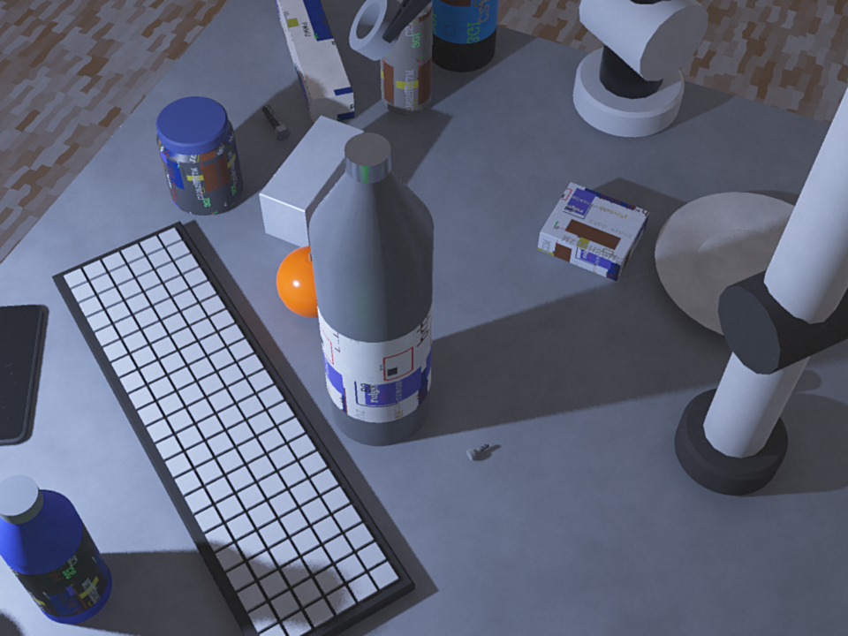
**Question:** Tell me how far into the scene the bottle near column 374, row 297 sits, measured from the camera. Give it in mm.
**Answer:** 770 millimeters.

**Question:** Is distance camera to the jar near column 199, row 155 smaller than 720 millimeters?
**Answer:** No.

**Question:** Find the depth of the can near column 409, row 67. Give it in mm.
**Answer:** 1117 millimeters.

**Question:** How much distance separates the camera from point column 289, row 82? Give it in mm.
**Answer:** 1203 millimeters.

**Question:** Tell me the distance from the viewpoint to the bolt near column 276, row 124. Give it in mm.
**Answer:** 1149 millimeters.

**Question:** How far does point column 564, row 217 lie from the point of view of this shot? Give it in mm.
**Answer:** 1056 millimeters.

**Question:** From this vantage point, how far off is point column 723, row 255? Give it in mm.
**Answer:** 1060 millimeters.

